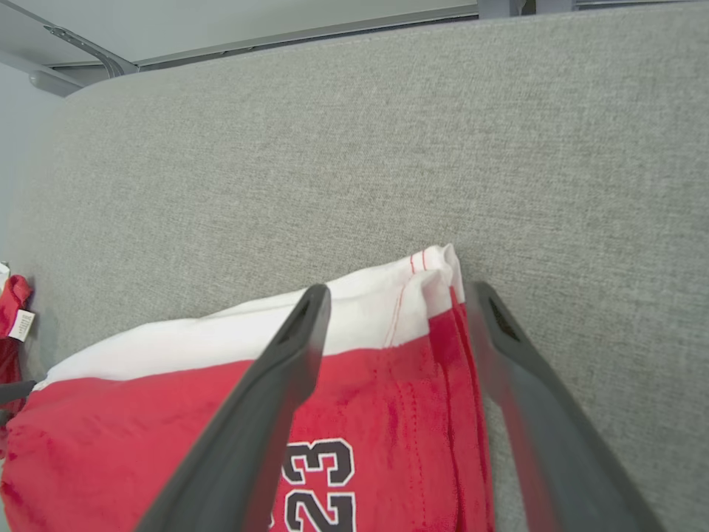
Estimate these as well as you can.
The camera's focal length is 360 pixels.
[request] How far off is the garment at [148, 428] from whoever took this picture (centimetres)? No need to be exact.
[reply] About 19 centimetres.
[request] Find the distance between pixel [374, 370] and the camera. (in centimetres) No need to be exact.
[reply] I'd estimate 14 centimetres.
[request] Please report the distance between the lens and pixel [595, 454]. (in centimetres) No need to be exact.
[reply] Estimated at 6 centimetres.
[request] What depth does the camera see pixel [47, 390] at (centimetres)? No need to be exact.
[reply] Roughly 26 centimetres.
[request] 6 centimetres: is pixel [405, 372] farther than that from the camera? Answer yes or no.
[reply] Yes.
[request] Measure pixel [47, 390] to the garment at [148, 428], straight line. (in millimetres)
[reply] My estimate is 123 millimetres.
